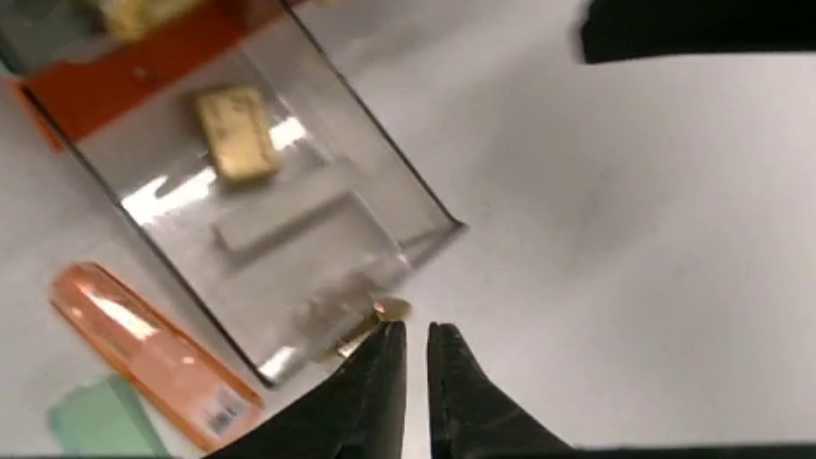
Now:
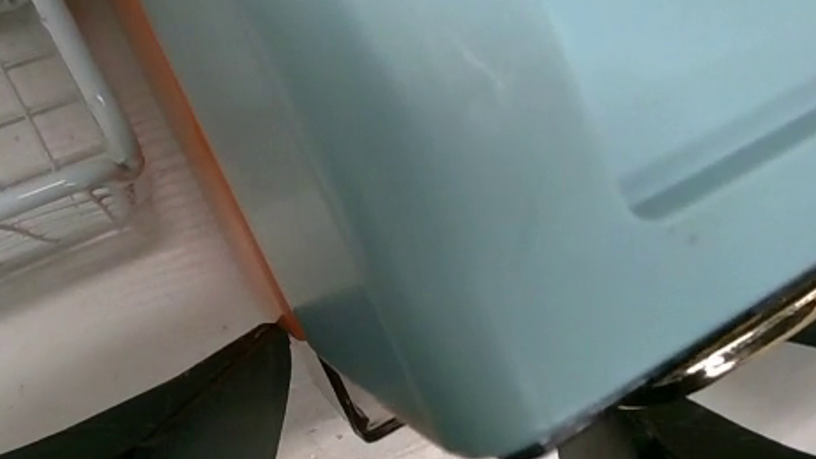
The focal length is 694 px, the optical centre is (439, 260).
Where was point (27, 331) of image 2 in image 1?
out of view
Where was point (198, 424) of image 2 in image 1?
on the gripper
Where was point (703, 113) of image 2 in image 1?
out of view
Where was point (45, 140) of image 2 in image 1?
out of view
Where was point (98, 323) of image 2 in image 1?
out of view
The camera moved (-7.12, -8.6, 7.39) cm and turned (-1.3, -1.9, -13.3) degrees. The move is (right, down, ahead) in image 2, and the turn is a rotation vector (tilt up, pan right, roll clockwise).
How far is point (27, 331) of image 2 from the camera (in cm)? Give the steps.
Match in image 1: out of view, so can't triangulate
Depth by eye ~ 16.2 cm
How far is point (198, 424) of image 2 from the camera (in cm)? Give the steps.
Match in image 1: it moves with the camera, so can't triangulate
Depth by eye ~ 9.5 cm
